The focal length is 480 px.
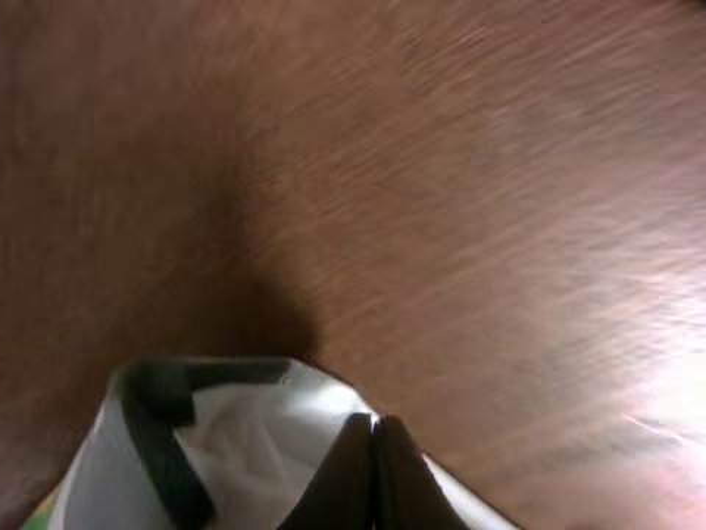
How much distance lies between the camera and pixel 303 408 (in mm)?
125

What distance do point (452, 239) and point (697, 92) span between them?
59mm

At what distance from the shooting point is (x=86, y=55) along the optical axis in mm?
107

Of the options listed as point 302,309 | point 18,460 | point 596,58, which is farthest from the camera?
point 18,460

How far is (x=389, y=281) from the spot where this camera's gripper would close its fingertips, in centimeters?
3.6

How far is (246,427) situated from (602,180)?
0.349 feet

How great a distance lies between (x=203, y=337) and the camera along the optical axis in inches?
4.80

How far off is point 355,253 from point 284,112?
0.04 metres

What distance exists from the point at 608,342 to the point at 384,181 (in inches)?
2.58

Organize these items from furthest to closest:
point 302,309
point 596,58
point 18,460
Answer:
point 18,460, point 302,309, point 596,58

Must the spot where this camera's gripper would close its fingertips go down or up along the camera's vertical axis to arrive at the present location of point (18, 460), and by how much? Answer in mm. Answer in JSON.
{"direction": "down", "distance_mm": 21}

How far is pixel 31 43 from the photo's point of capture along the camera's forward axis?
0.11 metres

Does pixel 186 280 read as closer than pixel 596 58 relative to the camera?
No

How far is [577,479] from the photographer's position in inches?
4.79

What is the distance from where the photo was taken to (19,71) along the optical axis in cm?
10.9

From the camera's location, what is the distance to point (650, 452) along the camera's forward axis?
118 millimetres

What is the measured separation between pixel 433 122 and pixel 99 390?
11.0 cm

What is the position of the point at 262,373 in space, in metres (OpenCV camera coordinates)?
(-0.023, 0.027, 0.122)

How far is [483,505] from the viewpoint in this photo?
4.98 inches

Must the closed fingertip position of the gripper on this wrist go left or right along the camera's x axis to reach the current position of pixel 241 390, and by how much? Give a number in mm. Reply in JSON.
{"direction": "left", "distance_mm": 32}

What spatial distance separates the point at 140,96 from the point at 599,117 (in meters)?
0.10

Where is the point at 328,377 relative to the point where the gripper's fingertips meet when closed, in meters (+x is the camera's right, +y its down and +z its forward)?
(-0.010, -0.006, 0.026)

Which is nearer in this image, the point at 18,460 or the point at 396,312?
the point at 396,312

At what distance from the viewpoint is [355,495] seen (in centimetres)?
6.2

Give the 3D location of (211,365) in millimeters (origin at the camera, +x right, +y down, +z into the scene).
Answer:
(-36, 25, 121)

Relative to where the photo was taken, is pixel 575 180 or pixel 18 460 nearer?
pixel 575 180

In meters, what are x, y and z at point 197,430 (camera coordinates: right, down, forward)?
(-0.040, 0.043, 0.126)
